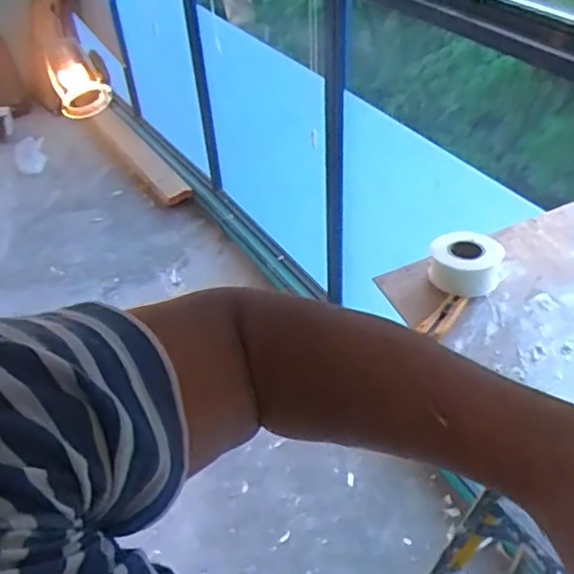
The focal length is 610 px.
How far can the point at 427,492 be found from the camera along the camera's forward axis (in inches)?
96.43

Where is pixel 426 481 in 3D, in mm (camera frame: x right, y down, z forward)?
(569, 798, 2486)

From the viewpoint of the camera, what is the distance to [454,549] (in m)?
1.14

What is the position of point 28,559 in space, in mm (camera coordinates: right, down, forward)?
(-95, 100, 224)

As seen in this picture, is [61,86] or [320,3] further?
[320,3]

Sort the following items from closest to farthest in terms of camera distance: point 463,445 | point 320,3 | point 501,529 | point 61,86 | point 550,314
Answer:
1. point 463,445
2. point 550,314
3. point 501,529
4. point 61,86
5. point 320,3

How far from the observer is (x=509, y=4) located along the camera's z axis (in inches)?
61.00

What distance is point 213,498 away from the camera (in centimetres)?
253.0

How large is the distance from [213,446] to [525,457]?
19.1 centimetres

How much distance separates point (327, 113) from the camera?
8.857 ft

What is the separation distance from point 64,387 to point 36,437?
0.03m

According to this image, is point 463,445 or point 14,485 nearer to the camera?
point 14,485

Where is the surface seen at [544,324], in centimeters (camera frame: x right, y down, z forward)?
(38.3, 5.5, 90.3)

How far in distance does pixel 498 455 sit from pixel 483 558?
2.28 meters

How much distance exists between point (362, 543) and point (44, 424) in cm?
233.5

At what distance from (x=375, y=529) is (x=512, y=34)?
5.956 feet

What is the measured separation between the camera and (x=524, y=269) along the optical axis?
979mm

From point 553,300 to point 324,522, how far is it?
5.814ft

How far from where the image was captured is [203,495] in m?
2.54

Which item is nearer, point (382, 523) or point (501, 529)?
point (501, 529)

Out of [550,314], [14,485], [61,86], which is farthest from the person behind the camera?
[61,86]

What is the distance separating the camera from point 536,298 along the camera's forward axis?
93.5cm

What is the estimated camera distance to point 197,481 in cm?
258.8
